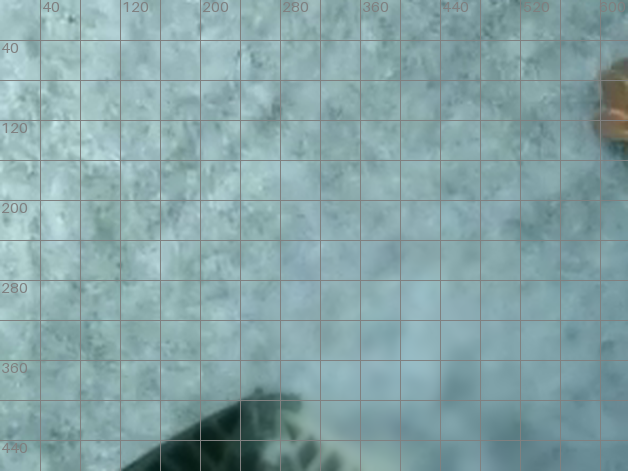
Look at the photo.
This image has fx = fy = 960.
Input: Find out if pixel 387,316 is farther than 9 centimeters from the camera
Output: Yes
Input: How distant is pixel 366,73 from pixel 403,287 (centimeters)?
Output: Approx. 3.7 centimeters
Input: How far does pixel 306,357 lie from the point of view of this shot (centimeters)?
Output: Approx. 17.1 centimeters
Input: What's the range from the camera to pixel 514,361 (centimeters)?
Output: Approx. 16.7 centimeters
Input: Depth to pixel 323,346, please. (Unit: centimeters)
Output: Approx. 17.0 centimeters
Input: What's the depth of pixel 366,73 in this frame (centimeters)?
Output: Approx. 15.9 centimeters
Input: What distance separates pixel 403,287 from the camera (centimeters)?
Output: Approx. 16.6 centimeters
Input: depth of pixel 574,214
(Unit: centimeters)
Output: Approx. 16.0 centimeters
